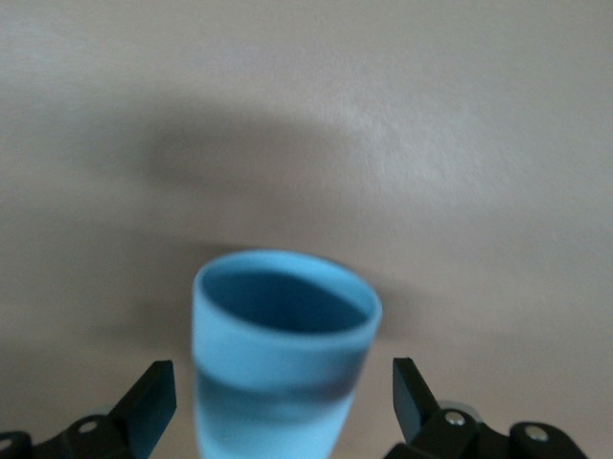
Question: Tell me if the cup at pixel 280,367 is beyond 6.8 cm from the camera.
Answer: Yes.

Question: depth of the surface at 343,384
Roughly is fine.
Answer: About 14 cm.

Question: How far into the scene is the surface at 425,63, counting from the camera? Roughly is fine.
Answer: About 17 cm.

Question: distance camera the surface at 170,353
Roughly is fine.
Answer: About 20 cm.

